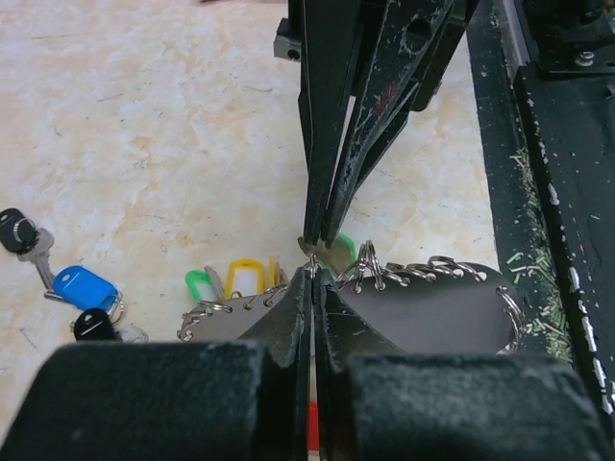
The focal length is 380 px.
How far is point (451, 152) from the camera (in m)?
0.288
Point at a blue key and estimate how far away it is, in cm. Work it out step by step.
Pixel: (78, 285)
Edge pixels: (76, 306), (94, 274)
Span in pixels = √((94 - 76)² + (306 - 274)²) = 37 px
Real span ≈ 2.2 cm
Distance from the camera = focal length · real span / span in pixels = 380 · 2.2 / 37 = 22.6 cm
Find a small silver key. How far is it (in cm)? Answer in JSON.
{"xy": [36, 254], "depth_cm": 25.9}
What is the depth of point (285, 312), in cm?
9.9
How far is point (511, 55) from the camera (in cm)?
35.4
